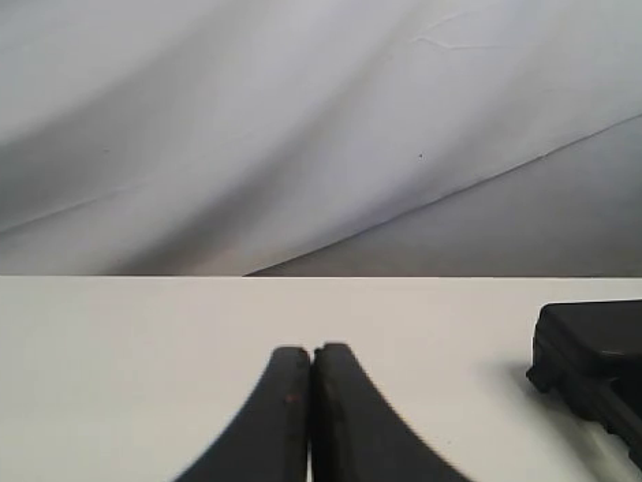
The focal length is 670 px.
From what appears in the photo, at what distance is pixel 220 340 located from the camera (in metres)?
0.587

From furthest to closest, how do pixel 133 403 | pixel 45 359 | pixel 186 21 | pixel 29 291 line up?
pixel 186 21 > pixel 29 291 > pixel 45 359 > pixel 133 403

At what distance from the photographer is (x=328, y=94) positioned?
35.55 inches

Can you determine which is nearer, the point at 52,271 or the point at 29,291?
the point at 29,291

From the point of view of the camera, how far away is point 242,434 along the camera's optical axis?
8.4 cm

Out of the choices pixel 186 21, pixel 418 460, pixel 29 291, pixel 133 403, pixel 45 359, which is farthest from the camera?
pixel 186 21

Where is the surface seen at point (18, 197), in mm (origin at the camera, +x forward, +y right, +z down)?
(926, -419, -60)

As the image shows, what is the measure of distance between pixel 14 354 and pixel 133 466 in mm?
190

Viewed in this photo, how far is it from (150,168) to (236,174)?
4.64 inches

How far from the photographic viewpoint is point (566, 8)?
0.886 meters

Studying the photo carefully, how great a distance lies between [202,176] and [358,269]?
26.7cm

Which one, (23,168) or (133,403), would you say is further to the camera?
(23,168)

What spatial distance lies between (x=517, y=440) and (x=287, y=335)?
0.216 m

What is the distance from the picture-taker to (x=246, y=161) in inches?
36.43

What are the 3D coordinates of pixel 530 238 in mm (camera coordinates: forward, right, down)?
(1001, 309, -4)

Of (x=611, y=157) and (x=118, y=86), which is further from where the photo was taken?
(x=611, y=157)

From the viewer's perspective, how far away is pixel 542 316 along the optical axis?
531 millimetres

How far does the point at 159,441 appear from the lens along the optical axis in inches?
18.19

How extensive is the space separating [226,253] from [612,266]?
1.899ft

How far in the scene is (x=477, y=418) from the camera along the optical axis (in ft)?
1.616

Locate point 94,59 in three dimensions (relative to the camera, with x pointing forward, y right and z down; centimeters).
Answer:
(87.2, -29.4, -23.6)

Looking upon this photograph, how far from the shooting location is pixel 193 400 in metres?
0.506

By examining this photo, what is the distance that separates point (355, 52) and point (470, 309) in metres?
0.406
